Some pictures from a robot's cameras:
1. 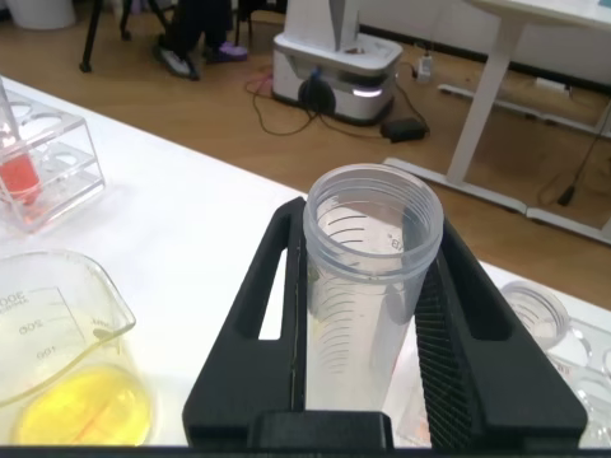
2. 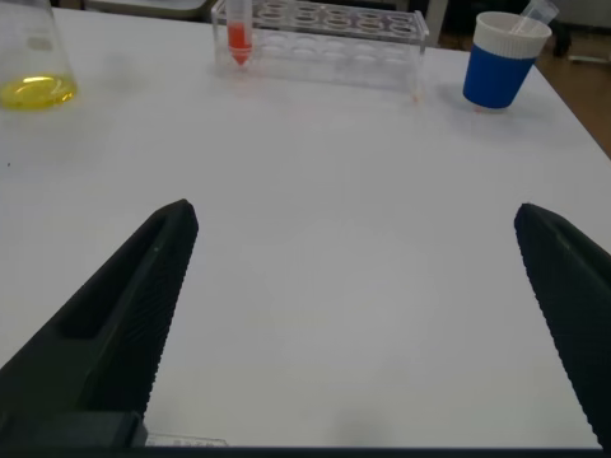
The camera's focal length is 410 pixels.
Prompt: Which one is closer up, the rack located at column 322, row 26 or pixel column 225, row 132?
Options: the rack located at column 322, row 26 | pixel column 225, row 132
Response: pixel column 225, row 132

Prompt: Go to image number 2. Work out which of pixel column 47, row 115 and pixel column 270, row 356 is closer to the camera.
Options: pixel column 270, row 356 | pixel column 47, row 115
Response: pixel column 270, row 356

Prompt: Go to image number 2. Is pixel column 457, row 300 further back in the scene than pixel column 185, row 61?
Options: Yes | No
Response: No

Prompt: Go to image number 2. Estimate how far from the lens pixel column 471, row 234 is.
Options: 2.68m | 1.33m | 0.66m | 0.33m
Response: 0.33m

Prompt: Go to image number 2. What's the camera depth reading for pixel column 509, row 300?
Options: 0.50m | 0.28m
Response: 0.28m

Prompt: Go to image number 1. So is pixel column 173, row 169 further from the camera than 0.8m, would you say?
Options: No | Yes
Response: No

